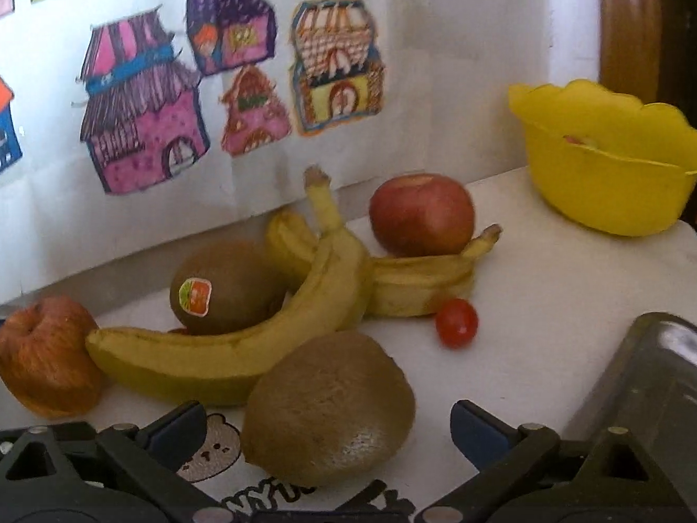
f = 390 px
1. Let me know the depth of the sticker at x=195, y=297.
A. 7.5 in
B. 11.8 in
A
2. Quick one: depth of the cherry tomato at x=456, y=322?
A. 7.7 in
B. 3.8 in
A
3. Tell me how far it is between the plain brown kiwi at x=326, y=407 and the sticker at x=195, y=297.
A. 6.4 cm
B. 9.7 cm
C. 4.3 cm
B
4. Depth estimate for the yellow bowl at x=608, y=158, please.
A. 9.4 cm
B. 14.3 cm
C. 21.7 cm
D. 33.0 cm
C
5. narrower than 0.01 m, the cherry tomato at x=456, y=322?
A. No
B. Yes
A
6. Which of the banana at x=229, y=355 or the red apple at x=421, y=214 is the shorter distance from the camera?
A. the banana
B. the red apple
A
